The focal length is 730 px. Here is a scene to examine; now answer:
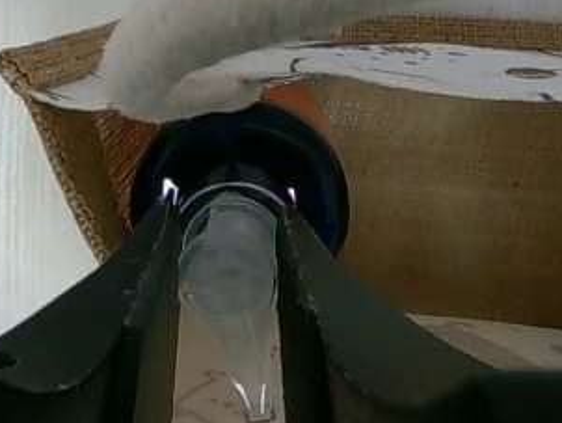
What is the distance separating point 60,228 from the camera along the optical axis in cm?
32.7

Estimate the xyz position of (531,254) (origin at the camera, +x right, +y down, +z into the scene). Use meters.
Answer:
(0.105, 0.017, 0.319)

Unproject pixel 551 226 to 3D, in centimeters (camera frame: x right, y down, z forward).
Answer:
(11.2, 0.5, 31.5)

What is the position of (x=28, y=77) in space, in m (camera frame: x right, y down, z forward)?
(-0.054, -0.028, 0.149)

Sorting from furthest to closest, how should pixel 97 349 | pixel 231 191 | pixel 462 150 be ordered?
pixel 462 150
pixel 231 191
pixel 97 349

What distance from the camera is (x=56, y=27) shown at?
30.0cm

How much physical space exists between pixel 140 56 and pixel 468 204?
0.831 ft

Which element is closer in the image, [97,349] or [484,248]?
[97,349]

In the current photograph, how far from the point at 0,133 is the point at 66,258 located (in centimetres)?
6.4

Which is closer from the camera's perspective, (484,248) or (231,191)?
(231,191)

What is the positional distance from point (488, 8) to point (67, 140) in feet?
0.652

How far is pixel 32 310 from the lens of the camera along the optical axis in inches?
13.33

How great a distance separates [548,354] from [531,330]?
23mm

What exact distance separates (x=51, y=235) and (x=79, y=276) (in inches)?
0.90

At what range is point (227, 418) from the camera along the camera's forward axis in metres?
0.221

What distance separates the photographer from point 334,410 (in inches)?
2.73

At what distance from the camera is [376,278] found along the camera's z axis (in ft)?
1.068

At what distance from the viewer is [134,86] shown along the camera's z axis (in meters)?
0.087

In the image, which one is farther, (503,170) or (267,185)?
(503,170)

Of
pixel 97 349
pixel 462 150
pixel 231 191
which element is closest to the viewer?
pixel 97 349

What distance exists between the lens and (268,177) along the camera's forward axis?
0.569ft

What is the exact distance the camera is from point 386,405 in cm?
4.7

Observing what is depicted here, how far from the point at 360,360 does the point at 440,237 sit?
9.82 inches
